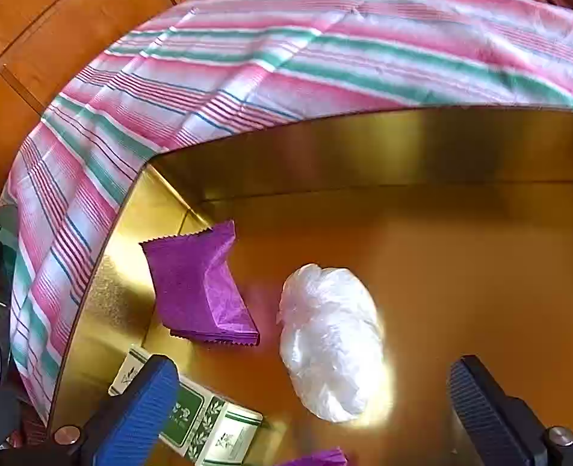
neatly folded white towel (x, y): No neatly folded white towel visible
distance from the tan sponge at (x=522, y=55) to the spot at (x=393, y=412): Not in the image
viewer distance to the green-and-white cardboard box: 0.129 m
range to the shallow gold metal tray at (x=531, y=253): 0.146 m
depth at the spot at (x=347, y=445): 0.138 m
